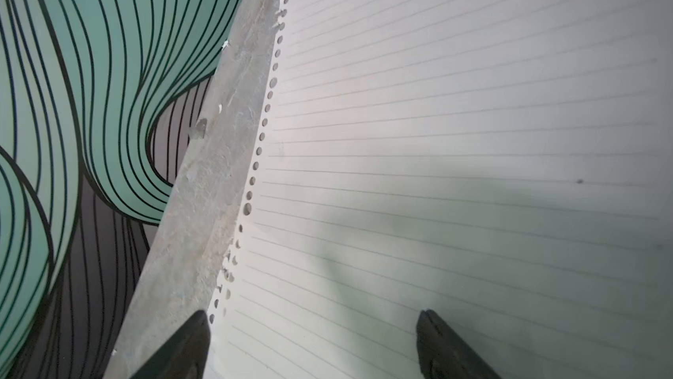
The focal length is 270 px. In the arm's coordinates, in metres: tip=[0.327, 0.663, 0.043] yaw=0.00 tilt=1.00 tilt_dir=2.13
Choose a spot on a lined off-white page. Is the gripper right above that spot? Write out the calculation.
Lined off-white page: at (465, 165)
Going straight down, the gripper lands at: (354, 318)
Offset right in the image ~ 0.052 m
Offset up in the image ~ 0.054 m
Image right, in the arm's axes = (cos(yaw), sin(yaw)) = (cos(0.00), sin(0.00)) = (1.000, 0.000)
Image up, in the arm's axes = (-sin(yaw), cos(yaw)) = (0.000, 1.000)
Move = offset right * image right + offset up * image up = 0.052 * (1.000, 0.000) + 0.054 * (0.000, 1.000) = (0.052, 0.054) m
Target = tip + move = (0.327, 0.663) + (0.052, 0.054) = (0.379, 0.717) m
Length of the move = sqrt(0.052**2 + 0.054**2) = 0.075 m
Lined up (within 0.02 m)? 0.075 >= 0.02, so no
